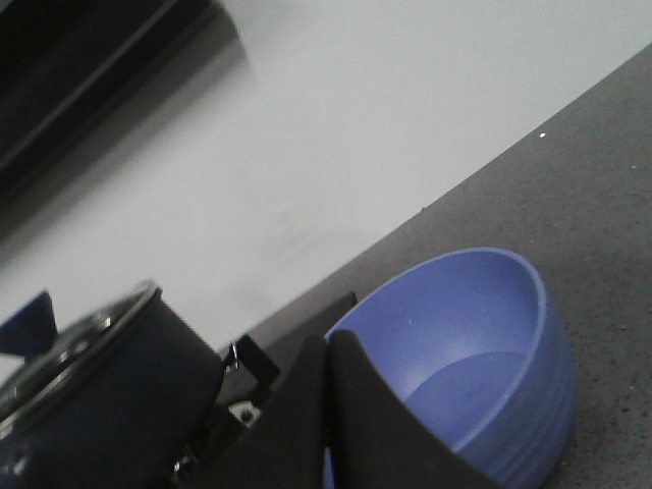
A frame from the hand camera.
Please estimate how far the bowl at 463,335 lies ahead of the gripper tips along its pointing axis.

159 millimeters

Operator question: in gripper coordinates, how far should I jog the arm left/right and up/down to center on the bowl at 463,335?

81 millimeters to the right; 91 millimeters down

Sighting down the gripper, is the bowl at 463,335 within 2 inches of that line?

Nope

